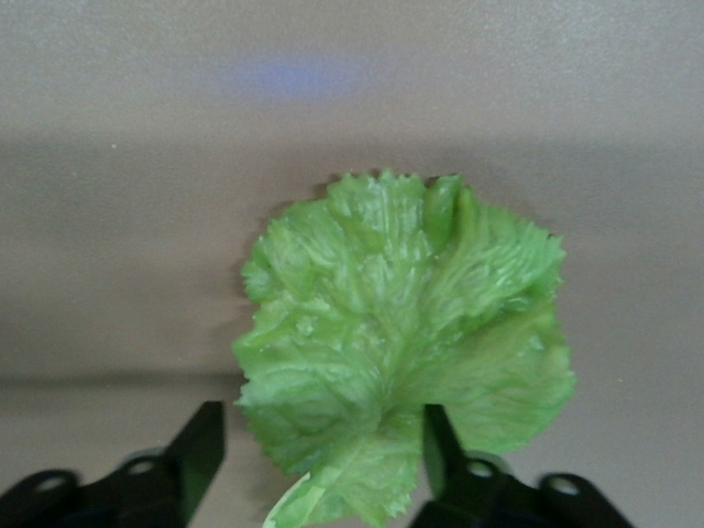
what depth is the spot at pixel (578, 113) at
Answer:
135 millimeters.
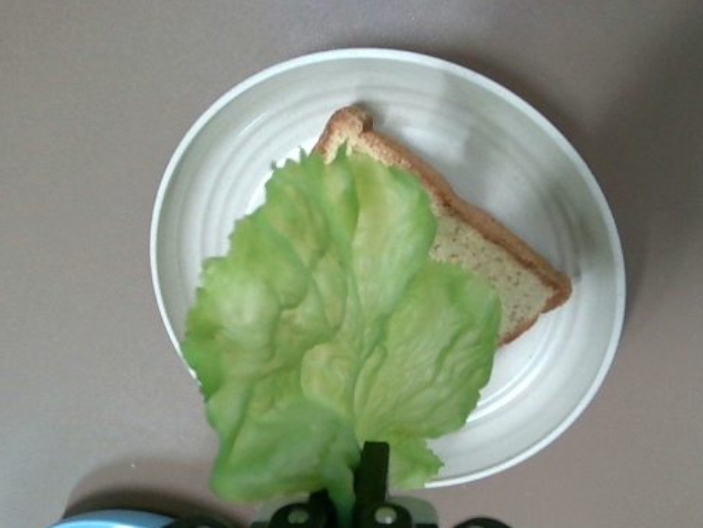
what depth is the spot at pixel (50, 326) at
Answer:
322 millimeters.
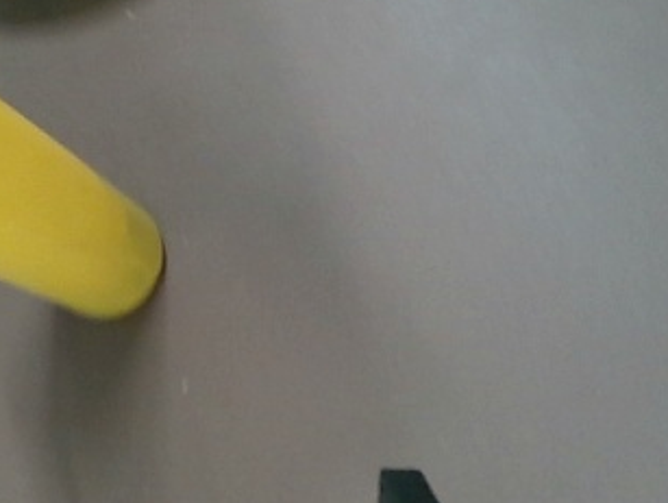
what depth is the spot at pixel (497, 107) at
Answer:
310 millimeters.
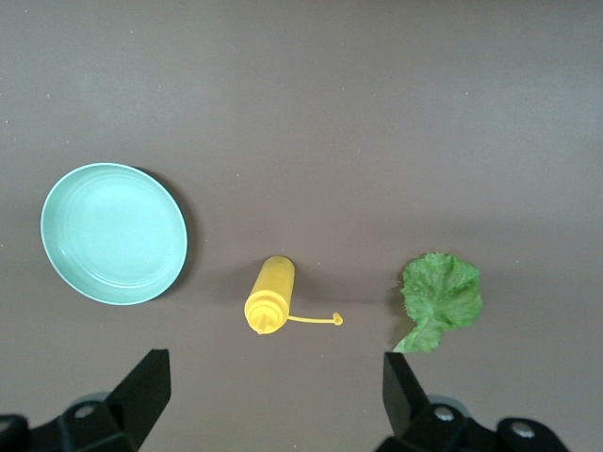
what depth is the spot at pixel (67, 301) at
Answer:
537 millimeters.
